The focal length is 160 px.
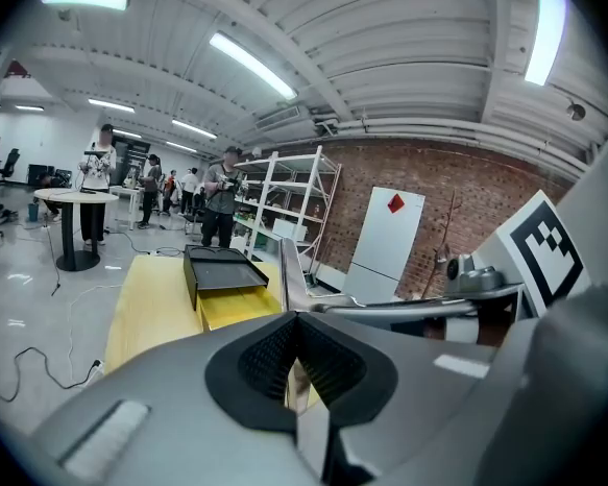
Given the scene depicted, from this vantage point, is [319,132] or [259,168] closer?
[319,132]

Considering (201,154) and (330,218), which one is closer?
(330,218)

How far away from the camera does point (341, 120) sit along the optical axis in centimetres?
445.9

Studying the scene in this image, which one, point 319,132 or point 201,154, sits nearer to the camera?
point 319,132

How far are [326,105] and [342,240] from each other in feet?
15.467

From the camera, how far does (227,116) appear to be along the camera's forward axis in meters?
6.055

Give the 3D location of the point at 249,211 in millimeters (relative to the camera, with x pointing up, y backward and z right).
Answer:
(1584, -7549, -2699)

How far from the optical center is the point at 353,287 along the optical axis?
3.500 m

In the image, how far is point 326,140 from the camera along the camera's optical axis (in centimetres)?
545.0

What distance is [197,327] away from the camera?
58.7 cm

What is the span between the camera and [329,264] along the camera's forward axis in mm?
5328

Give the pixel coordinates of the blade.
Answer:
(288, 272)

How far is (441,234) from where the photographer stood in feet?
11.021

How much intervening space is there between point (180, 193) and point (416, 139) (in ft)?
43.951

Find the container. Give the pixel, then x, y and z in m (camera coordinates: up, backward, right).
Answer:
(221, 270), at (-0.173, -0.905, -0.507)

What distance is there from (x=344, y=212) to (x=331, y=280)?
232.6 cm

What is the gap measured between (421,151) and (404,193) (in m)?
2.244

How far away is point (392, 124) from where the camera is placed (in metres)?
3.618

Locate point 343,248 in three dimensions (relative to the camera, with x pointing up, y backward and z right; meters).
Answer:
(-0.187, -5.025, 1.280)
